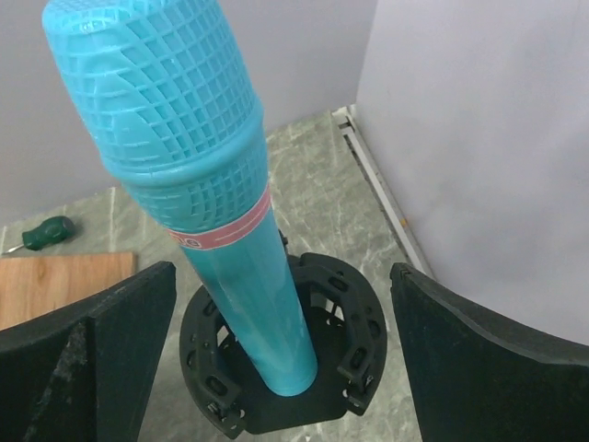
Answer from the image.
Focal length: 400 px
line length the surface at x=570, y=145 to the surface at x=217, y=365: 26.1 centimeters
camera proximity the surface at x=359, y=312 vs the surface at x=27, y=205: the surface at x=359, y=312
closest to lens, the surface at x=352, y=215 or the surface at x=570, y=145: the surface at x=570, y=145
